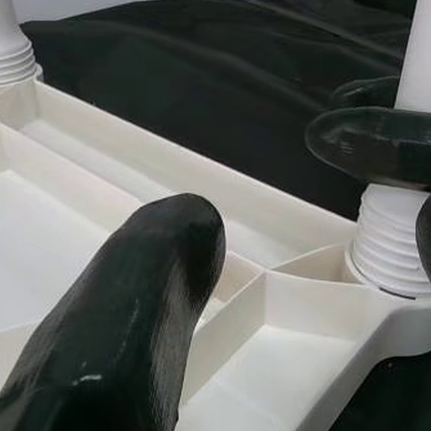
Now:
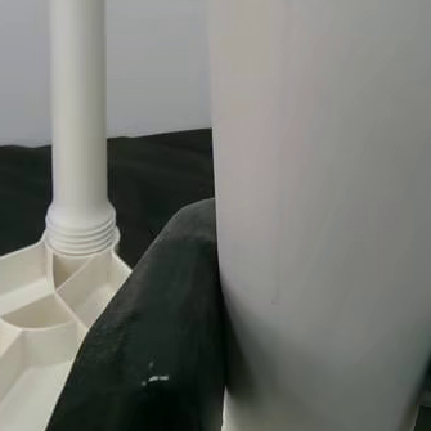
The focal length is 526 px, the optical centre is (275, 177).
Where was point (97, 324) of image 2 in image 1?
on the gripper
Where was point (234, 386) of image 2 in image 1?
on the gripper
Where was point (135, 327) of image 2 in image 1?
on the gripper
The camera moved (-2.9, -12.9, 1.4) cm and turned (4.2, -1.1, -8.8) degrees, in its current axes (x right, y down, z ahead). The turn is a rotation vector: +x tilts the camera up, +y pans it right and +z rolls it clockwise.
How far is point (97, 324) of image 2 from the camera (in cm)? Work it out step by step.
In image 1: it moves with the camera, so can't triangulate
Estimated depth ≈ 6.1 cm
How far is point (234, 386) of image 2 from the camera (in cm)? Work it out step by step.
In image 1: it moves with the camera, so can't triangulate
Estimated depth ≈ 7.5 cm
